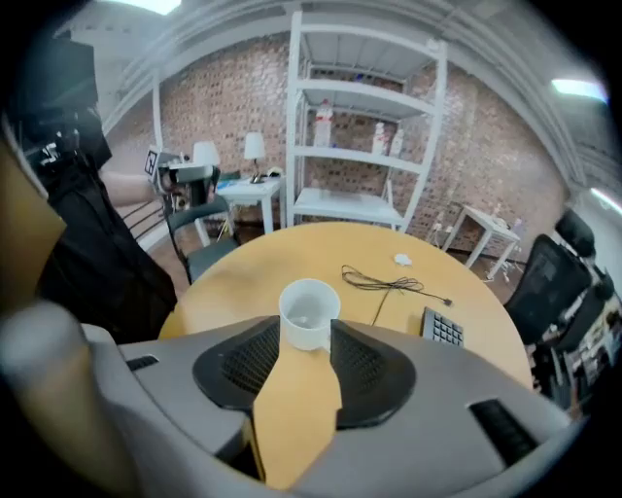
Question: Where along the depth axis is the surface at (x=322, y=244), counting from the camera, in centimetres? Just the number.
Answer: 47.0

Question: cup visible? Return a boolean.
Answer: true

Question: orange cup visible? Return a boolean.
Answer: false

